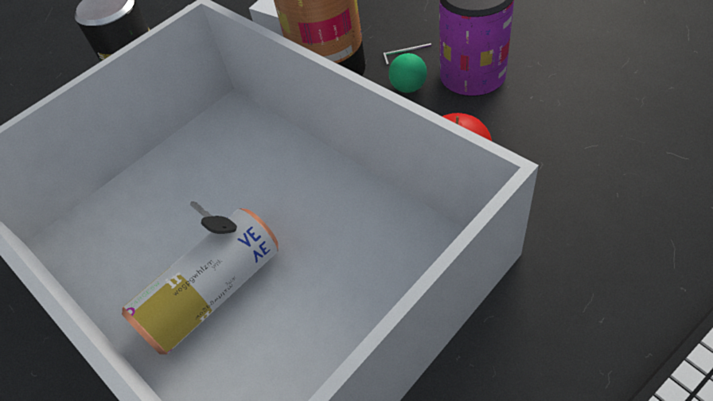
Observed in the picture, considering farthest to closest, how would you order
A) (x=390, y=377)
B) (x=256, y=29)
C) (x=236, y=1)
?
(x=236, y=1) > (x=256, y=29) > (x=390, y=377)

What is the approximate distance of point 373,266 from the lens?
50.8 centimetres

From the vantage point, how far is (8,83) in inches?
29.70

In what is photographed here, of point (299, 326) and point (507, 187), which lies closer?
point (507, 187)

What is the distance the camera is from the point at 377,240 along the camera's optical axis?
0.525 m

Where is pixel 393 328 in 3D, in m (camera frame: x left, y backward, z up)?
(-0.023, -0.345, -0.078)

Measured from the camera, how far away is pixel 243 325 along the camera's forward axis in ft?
1.602

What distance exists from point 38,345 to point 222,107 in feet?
1.033

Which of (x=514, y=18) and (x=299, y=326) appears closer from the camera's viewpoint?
(x=299, y=326)

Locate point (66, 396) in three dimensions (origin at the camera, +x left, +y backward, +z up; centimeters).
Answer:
(24.1, -47.2, -16.3)

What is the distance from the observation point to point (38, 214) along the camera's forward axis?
571mm

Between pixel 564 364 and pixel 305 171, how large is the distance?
0.304 metres

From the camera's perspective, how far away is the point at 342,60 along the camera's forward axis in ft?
2.073

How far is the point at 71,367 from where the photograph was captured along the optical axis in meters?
0.487

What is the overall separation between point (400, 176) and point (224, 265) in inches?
7.23

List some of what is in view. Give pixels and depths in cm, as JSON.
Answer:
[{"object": "ball", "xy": [407, 72], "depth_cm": 61.4}, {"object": "can", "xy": [200, 282], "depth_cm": 46.4}, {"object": "hex key", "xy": [402, 51], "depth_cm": 69.0}]

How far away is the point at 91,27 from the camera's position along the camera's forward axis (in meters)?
0.598

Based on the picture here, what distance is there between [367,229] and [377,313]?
8.8 cm
